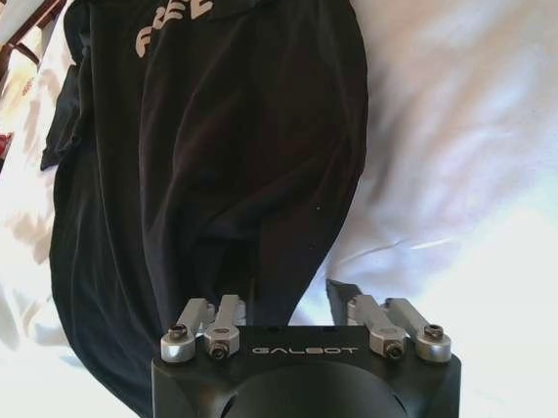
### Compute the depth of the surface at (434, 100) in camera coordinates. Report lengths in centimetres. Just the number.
22.4

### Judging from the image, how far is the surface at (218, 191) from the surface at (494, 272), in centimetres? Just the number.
17.8

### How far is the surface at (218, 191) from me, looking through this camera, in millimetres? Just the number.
274

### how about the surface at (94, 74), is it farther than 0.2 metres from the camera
Yep.

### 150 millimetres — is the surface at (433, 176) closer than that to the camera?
Nope.

